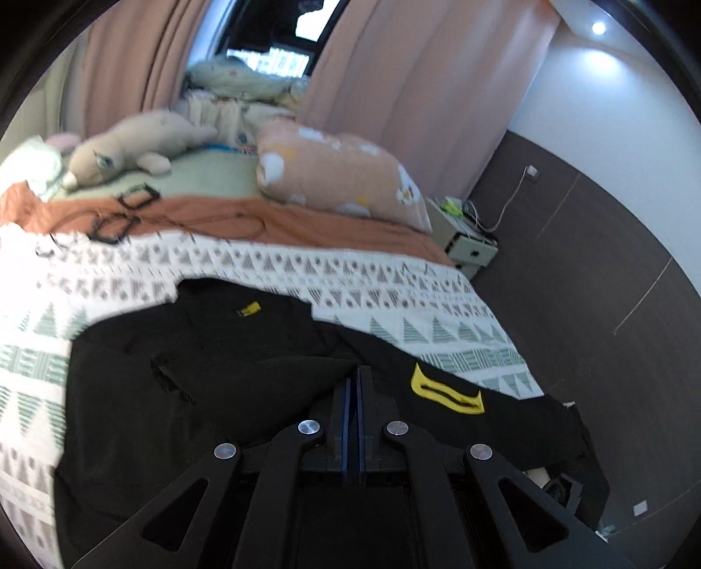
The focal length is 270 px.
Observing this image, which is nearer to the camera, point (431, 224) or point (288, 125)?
point (288, 125)

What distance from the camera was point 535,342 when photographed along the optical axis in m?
1.256

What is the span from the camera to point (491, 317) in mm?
729

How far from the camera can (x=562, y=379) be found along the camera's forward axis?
1.073 metres

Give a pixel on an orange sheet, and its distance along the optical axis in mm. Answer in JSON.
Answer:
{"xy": [263, 219], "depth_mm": 632}

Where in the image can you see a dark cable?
(132,205)

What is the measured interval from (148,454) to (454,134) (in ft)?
5.690

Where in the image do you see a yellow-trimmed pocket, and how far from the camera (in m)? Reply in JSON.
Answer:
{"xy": [446, 394], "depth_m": 0.453}

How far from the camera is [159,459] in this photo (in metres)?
0.207

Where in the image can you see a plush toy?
(132, 148)

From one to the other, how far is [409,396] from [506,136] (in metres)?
1.841

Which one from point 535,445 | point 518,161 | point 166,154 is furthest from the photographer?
point 518,161

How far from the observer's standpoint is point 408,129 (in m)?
1.173

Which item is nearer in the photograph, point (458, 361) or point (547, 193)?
point (458, 361)

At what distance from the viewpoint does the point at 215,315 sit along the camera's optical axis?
1.242 feet

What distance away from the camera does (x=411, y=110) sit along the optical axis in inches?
43.29

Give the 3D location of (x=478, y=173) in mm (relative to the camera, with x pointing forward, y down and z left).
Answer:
(1508, -873, -846)

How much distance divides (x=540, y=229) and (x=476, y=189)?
0.574 metres

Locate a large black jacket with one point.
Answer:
(219,371)

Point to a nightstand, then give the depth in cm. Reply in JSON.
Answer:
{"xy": [464, 236], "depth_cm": 132.0}

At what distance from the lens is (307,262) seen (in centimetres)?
57.2

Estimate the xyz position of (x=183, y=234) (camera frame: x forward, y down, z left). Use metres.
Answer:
(0.475, -0.145, 0.356)

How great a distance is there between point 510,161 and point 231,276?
1.765 m
